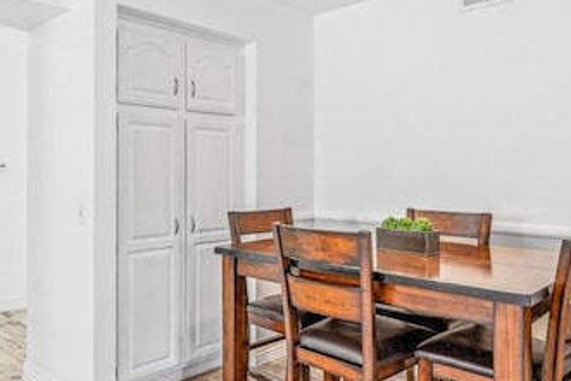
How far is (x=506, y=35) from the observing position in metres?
2.92

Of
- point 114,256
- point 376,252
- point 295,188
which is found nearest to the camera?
point 376,252

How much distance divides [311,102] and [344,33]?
0.54m

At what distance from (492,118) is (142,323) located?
2.27 metres

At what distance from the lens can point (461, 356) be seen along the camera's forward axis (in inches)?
71.2

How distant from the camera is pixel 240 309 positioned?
2.42 metres

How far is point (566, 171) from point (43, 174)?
2.79 m

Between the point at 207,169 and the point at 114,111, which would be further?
the point at 207,169

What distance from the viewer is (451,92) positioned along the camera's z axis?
10.4ft

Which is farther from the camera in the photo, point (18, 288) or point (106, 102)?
point (18, 288)

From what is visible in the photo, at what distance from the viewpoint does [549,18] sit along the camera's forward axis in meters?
2.77

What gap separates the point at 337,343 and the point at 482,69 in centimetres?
187

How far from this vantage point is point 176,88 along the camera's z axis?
9.92 feet

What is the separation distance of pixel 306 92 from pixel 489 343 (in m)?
2.34

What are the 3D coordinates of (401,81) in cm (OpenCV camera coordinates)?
(74, -70, 338)

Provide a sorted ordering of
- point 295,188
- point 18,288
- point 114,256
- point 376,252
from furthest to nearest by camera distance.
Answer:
1. point 18,288
2. point 295,188
3. point 114,256
4. point 376,252

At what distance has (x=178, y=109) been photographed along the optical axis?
303 cm

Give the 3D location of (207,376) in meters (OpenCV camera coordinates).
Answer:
(-0.48, 1.12, 3.21)

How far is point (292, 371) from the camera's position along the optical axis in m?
2.08

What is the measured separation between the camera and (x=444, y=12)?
3153mm

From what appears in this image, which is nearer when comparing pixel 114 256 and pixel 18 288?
pixel 114 256

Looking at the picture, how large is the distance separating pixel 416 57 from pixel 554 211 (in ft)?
3.95

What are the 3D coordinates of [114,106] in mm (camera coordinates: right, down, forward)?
(-871, -432, 2600)
